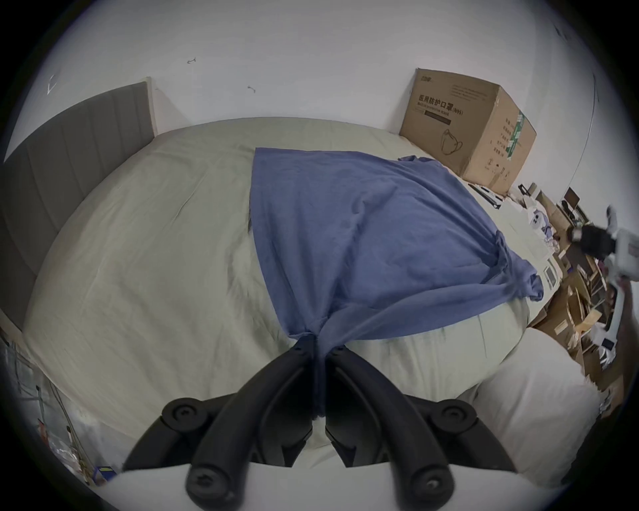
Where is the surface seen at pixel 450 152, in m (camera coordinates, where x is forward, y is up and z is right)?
(0.667, 0.492, 0.616)

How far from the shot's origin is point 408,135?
0.93 m

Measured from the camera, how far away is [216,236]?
0.22 m

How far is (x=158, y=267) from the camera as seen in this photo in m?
0.18

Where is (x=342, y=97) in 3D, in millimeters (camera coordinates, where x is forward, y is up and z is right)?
(805, 881, 125)

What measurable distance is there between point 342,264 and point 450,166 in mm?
876

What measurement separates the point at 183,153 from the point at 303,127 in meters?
0.47

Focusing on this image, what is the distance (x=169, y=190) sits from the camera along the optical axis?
284mm

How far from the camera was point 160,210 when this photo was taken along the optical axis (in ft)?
0.80

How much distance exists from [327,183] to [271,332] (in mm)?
259

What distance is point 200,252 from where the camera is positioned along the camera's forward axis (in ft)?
0.66

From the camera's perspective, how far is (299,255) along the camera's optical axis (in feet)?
0.68

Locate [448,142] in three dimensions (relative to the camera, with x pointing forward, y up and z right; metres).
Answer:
(0.663, 0.546, 0.616)

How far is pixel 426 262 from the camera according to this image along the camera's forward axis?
232mm

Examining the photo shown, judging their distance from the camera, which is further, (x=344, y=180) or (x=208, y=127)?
(x=208, y=127)

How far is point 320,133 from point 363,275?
643 mm

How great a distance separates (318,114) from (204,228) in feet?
3.28

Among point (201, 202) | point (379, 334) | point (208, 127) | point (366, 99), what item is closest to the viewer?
point (379, 334)

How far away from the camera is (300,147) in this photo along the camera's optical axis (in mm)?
469

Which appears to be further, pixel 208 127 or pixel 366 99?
pixel 366 99

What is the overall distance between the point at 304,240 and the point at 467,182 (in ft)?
2.78

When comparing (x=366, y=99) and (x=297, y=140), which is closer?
(x=297, y=140)

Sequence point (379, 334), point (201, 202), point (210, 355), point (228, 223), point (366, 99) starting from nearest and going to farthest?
point (210, 355), point (379, 334), point (228, 223), point (201, 202), point (366, 99)
